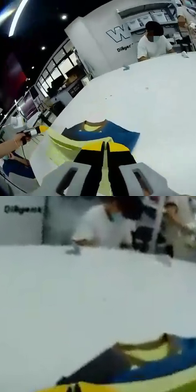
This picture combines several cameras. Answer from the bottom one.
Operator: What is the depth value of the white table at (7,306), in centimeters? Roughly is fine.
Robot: approx. 40 centimeters
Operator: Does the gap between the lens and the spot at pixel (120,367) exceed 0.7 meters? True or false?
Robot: false
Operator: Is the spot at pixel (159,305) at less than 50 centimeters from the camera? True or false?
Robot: false
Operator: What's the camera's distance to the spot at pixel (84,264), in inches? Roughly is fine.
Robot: approx. 35 inches
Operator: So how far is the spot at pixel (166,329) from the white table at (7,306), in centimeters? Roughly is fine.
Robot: approx. 43 centimeters
